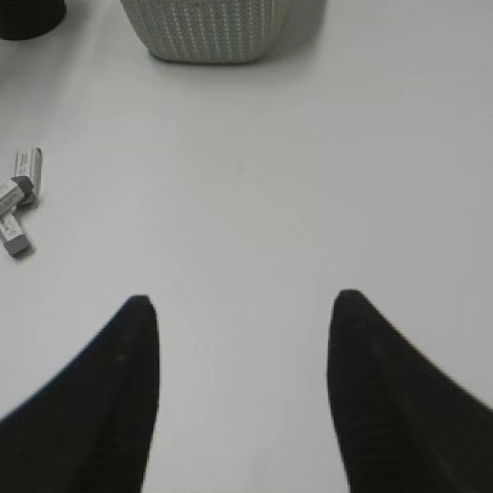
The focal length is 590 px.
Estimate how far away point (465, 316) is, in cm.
36.9
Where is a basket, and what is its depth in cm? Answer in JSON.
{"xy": [233, 24], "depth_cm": 49.0}
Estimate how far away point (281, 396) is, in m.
0.35
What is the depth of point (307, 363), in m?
0.36
